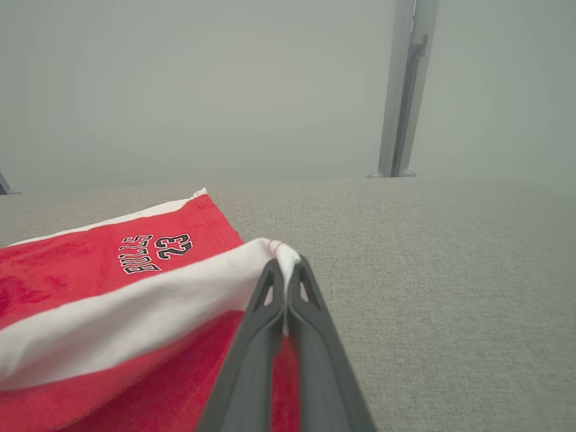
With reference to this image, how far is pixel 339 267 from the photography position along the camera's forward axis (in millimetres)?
236

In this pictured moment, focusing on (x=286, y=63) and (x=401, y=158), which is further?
(x=401, y=158)

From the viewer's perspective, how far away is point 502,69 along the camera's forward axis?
0.55 m

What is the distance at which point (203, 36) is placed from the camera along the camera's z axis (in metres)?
0.56

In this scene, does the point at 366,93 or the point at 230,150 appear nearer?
the point at 366,93

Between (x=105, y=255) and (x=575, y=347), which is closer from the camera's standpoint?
(x=575, y=347)

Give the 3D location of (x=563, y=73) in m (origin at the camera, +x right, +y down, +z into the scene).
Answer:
(0.491, -0.255, 0.538)

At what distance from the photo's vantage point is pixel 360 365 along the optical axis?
0.17 m

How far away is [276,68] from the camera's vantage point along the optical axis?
1.908 feet

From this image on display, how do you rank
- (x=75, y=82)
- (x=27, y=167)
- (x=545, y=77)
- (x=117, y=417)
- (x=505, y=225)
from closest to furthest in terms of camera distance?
(x=117, y=417) < (x=505, y=225) < (x=545, y=77) < (x=75, y=82) < (x=27, y=167)

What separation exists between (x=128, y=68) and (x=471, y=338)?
27.41 inches

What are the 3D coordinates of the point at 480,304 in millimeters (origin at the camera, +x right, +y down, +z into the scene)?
(132, 61, 201)

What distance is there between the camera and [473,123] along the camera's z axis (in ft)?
1.99

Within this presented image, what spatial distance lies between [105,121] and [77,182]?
0.651 ft

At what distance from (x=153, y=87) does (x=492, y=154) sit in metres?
0.71

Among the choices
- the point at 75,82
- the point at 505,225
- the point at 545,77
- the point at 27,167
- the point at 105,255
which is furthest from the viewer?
the point at 27,167

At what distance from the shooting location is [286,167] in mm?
685

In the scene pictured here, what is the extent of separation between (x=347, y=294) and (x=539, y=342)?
0.391 ft

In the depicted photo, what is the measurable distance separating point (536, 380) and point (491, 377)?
0.080 ft

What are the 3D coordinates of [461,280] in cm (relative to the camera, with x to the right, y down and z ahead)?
(13.0, 4.9, 22.1)

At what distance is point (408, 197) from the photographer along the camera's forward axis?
0.34m

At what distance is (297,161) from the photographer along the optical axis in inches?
26.69

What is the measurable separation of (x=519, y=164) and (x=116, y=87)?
0.86 m
